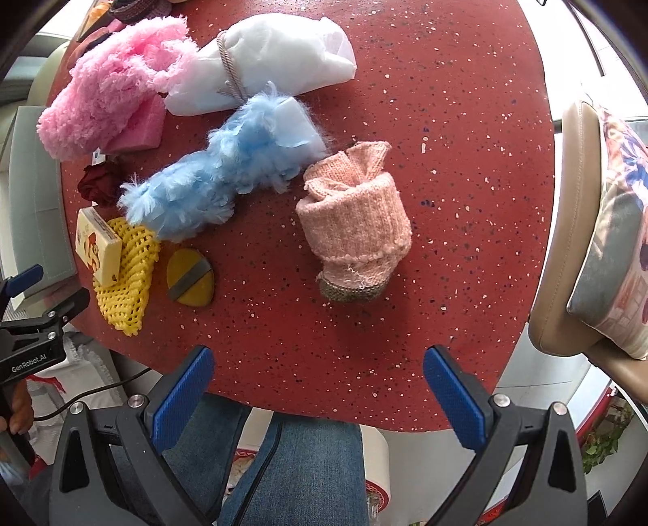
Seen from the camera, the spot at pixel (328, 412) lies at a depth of 23 cm.
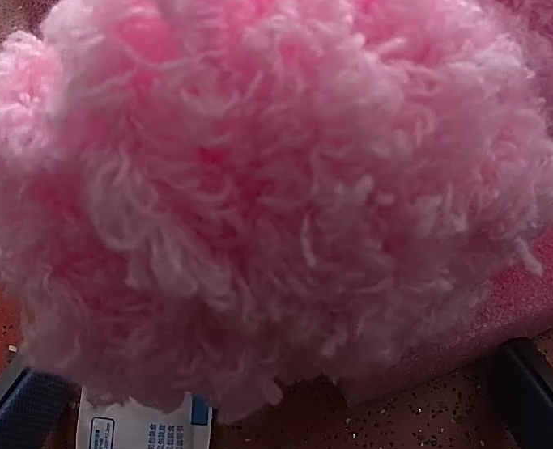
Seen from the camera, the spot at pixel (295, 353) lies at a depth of 6 cm.
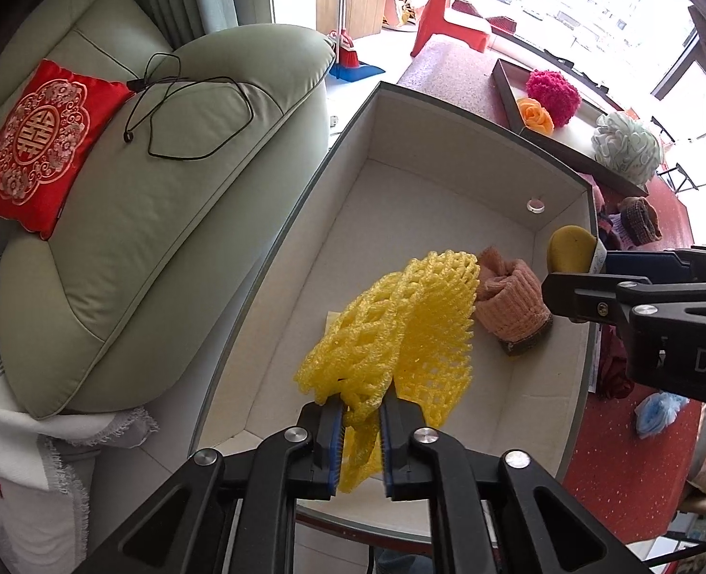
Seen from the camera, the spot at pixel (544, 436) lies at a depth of 14 cm.
